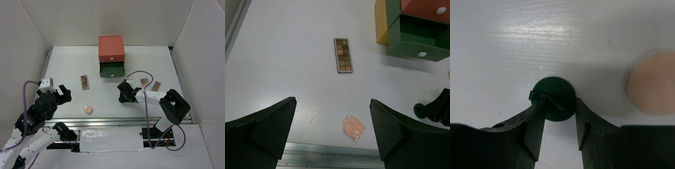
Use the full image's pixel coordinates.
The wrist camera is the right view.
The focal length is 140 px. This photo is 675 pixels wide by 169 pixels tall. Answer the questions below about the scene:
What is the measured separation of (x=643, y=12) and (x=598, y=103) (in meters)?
0.093

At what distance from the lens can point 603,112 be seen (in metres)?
0.151

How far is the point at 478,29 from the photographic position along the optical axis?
144 millimetres

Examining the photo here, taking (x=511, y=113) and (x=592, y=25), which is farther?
(x=511, y=113)

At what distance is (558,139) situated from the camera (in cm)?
17.3

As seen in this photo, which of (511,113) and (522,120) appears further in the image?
(511,113)

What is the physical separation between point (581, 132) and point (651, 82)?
0.089m

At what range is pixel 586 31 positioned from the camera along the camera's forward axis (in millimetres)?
128

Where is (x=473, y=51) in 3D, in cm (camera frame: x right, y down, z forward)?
(-10.3, -3.5, 15.3)

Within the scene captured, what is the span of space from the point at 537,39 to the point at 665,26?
116mm

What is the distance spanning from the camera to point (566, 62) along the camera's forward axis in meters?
0.140

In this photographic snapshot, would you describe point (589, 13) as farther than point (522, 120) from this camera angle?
Yes

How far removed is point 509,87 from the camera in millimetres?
160

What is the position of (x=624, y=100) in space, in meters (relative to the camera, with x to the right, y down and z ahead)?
(0.061, 0.017, 0.143)

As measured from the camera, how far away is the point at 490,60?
0.153 metres

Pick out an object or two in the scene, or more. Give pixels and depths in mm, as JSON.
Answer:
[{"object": "dark green round compact", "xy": [554, 97], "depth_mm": 143}, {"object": "peach round puff", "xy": [653, 84], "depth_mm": 131}]

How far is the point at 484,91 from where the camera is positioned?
0.551ft

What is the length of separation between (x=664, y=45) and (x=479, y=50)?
0.607ft
